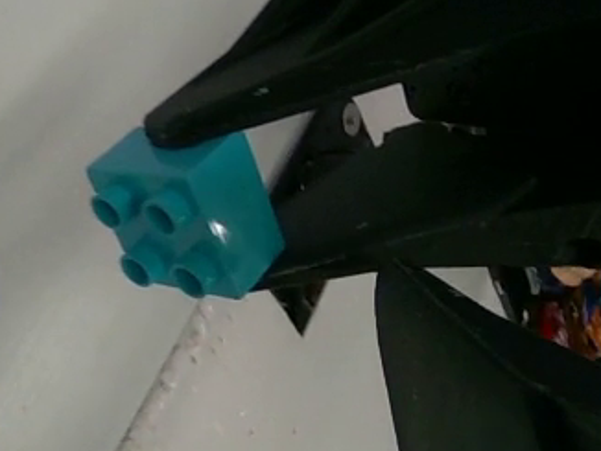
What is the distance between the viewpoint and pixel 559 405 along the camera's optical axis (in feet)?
0.26

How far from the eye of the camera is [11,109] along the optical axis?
362 mm

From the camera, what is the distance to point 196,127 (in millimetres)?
142

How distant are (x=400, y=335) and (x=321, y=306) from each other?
0.52 m

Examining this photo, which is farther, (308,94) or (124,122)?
(124,122)

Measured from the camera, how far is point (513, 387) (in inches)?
3.43

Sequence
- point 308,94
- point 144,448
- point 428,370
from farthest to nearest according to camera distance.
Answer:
point 144,448 → point 308,94 → point 428,370

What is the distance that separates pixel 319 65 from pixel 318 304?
51.2cm

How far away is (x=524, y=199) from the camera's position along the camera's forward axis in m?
0.16

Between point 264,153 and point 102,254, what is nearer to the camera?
point 102,254

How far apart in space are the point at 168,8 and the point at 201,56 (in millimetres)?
43

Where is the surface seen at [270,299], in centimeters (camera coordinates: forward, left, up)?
(57.6, 2.5, -5.8)

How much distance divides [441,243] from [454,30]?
0.149 feet

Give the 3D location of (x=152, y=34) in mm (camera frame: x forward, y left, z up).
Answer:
(447, 95, 122)

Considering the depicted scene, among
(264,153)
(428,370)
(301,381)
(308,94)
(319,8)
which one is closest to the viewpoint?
(428,370)

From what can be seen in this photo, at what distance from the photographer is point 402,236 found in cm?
15.6

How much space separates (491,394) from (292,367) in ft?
1.72

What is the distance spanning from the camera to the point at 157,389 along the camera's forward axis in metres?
0.47

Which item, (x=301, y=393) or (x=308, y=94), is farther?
(x=301, y=393)

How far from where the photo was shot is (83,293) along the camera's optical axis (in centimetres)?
41.3

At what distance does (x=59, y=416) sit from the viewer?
1.319ft

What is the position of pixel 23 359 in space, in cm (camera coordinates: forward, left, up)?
(37.8, 15.0, -7.3)

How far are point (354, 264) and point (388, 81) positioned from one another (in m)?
0.04
